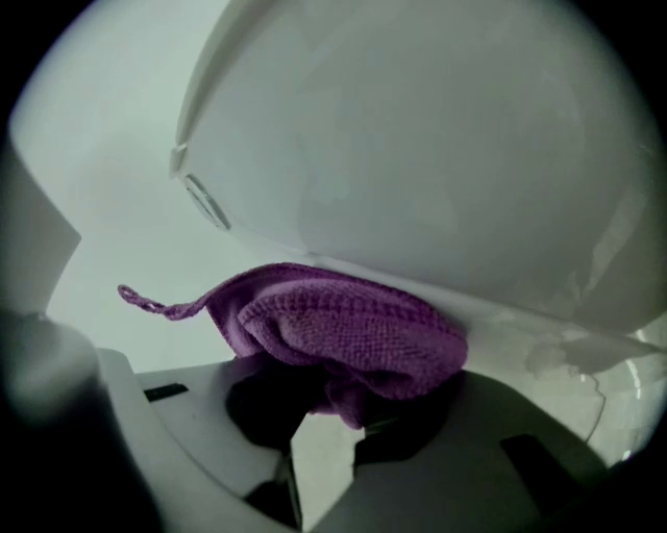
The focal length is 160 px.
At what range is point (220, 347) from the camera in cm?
39.3

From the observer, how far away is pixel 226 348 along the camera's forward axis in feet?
1.351
